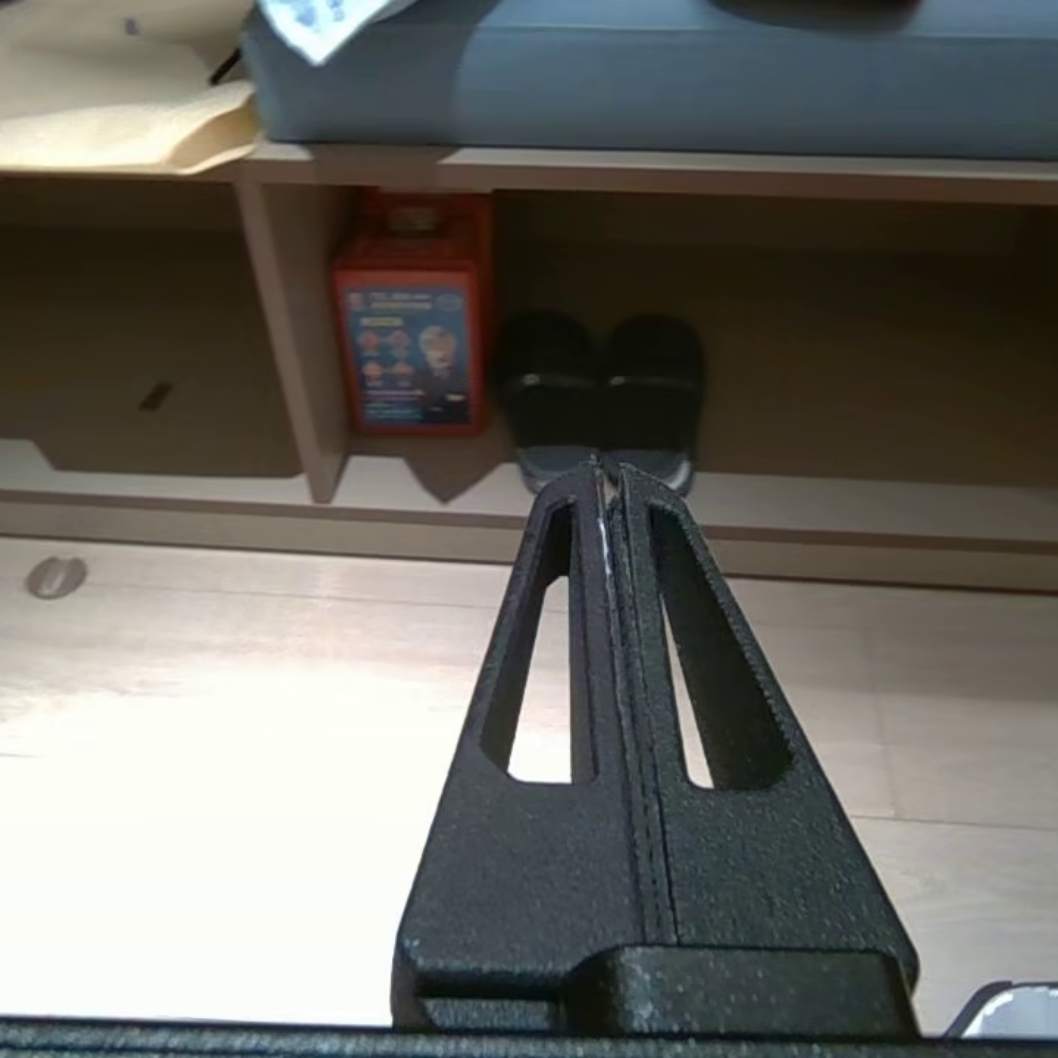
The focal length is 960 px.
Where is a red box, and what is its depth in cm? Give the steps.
Location: (419, 252)
Edges: (337, 312), (491, 312)
Size in pixels = 491 - 337 = 154 px
Real size ~ 14.6 cm
Distance from the camera = focal length * real size / size in pixels = 960 * 14.6 / 154 = 91.0 cm
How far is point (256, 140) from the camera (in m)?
0.693
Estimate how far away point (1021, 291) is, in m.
1.163
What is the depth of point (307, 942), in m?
0.733
